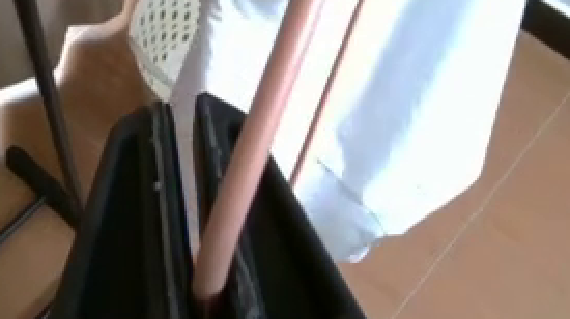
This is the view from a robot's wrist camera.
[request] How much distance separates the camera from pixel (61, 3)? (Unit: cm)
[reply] Around 118.6 cm
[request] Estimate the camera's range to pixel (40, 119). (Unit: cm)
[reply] Around 127.2 cm
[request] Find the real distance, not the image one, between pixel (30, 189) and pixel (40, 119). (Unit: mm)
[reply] Around 149 mm
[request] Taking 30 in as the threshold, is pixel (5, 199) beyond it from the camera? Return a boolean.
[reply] True
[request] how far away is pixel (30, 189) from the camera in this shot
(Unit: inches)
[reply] Around 47.9 in
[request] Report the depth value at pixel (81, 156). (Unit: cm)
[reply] Around 125.5 cm
